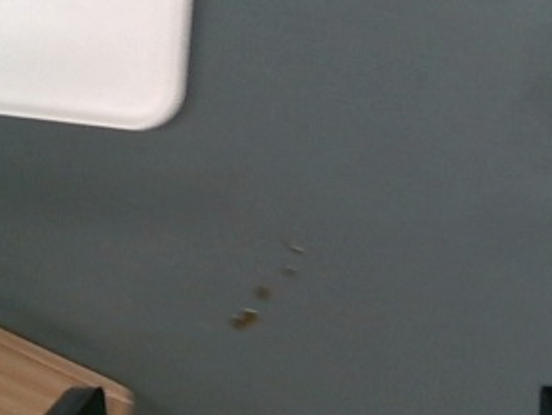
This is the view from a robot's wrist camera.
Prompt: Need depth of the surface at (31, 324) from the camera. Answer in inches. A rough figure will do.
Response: 24 in.

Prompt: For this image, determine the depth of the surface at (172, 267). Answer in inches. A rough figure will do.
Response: 23 in.

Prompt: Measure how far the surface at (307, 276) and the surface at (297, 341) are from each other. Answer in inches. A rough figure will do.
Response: 2 in.

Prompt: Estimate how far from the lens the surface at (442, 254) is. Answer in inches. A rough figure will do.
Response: 23 in.

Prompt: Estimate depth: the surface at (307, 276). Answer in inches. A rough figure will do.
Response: 23 in.

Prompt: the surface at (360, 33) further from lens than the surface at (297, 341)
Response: No.

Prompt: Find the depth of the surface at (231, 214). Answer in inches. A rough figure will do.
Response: 22 in.

